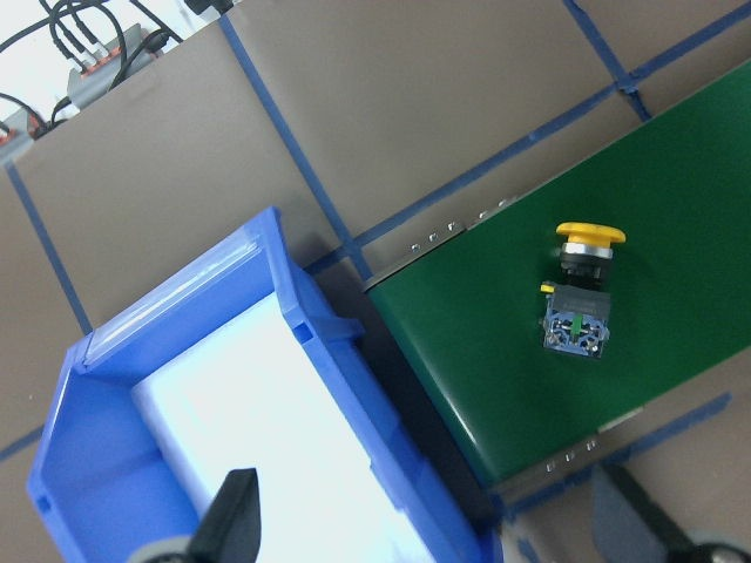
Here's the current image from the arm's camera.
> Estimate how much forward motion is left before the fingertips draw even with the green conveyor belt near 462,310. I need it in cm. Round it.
19 cm
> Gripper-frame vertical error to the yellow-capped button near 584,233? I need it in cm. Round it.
Up: 7 cm
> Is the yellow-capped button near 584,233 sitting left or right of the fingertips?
Right
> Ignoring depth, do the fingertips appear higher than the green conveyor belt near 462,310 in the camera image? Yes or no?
No
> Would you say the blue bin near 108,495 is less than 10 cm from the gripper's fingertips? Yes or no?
No
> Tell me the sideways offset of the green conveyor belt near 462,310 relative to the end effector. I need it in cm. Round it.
Right: 4 cm
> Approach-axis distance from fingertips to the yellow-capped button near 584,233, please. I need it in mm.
184 mm
